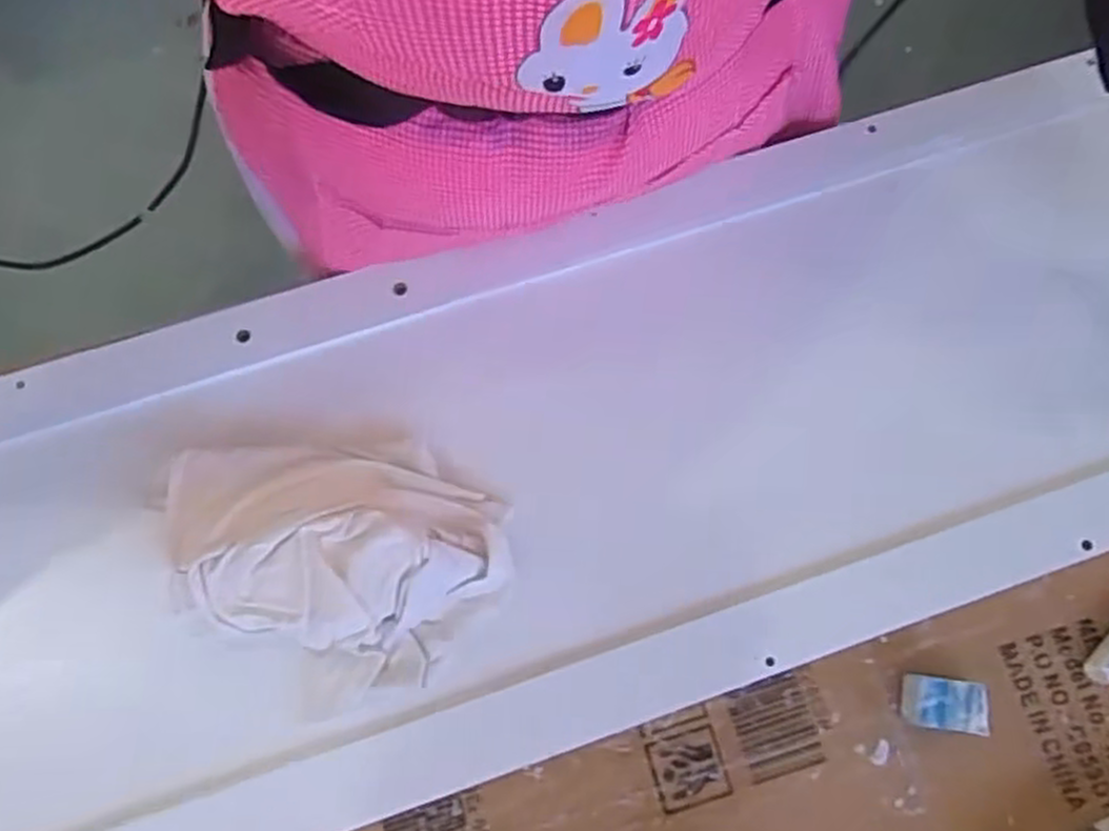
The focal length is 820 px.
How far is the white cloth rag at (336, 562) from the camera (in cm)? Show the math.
Opposite edges: (170, 578), (508, 578)
Real size: about 17.7 cm
Apparent size = 508 - 170 = 338 px
Distance = focal length * real size / apparent size = 820 * 17.7 / 338 = 42.9 cm
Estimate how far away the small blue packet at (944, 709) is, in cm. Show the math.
Opposite edges: (900, 698), (989, 710)
Real size: about 4.7 cm
Apparent size = sqrt((989 - 900)^2 + (710 - 698)^2) = 90 px
Distance = focal length * real size / apparent size = 820 * 4.7 / 90 = 42.8 cm
